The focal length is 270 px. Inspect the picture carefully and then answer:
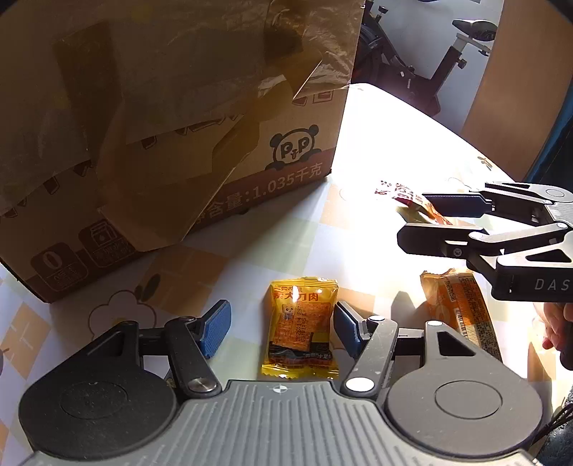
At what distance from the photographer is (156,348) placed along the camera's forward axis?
0.288 feet

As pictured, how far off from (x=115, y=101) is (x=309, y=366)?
16.9 centimetres

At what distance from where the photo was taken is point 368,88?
18.48 inches

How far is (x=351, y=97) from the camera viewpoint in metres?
0.418

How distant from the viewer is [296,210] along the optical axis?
0.754 feet

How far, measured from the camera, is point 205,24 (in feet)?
0.318

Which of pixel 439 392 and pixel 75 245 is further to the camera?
pixel 75 245

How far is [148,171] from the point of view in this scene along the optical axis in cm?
13.4

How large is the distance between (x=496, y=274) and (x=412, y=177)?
213mm

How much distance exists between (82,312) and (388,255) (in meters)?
0.244

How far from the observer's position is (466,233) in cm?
11.6

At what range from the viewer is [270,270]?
191 mm

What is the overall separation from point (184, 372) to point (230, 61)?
14.7 cm

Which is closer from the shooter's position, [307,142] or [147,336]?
[147,336]

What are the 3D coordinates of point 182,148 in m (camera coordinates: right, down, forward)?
(-0.055, -0.053, 0.138)

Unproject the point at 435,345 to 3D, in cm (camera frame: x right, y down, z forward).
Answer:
(5.2, 3.4, 7.4)

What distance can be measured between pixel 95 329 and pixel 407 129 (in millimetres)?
456

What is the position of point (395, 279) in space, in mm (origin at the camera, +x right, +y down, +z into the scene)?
(88, 28, 191)

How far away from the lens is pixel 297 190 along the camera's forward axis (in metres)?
0.246

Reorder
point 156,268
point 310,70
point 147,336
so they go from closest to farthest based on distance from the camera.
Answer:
point 147,336
point 310,70
point 156,268

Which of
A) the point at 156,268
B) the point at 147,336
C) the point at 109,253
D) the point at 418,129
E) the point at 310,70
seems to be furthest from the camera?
the point at 418,129

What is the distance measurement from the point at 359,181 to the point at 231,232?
141 mm

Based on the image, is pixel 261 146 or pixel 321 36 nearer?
pixel 321 36
